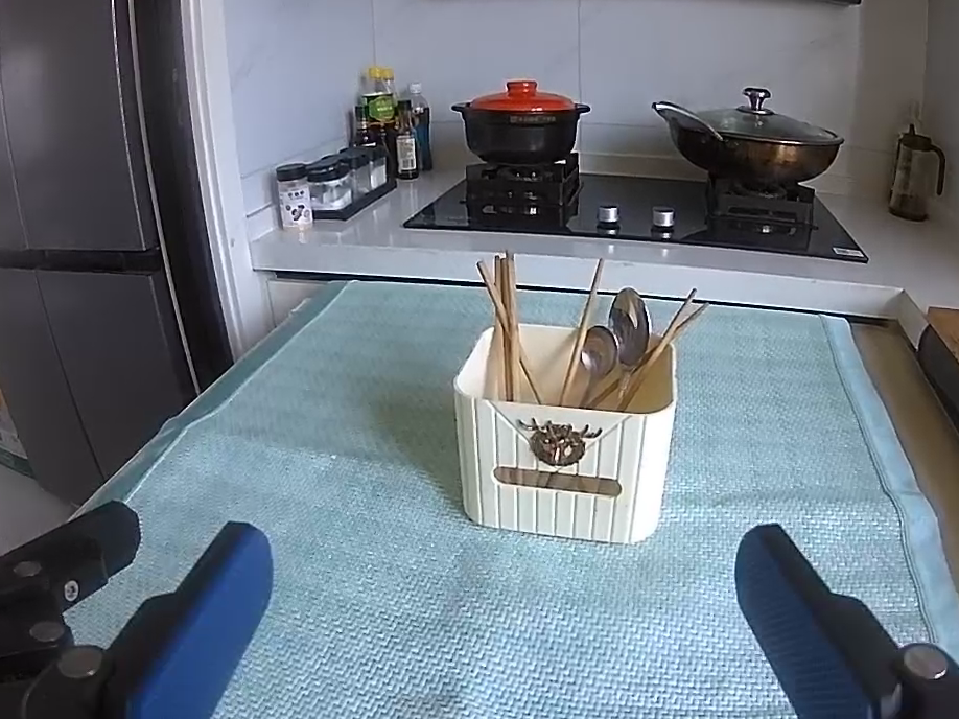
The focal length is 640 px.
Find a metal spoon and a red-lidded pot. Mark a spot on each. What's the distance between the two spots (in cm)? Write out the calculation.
Metal spoon: at (601, 346), depth ≈ 54.3 cm
Red-lidded pot: at (519, 124), depth ≈ 107.2 cm
Gap in the image plane ≈ 38.8 cm
Depth gap = 107.2 - 54.3 = 52.9 cm
Distance = sqrt(gap in the image plane^2 + depth gap^2) = sqrt(38.8^2 + 52.9^2) = 65.6 cm
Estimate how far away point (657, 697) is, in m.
0.363
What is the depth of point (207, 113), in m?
0.874
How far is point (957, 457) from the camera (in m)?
0.547
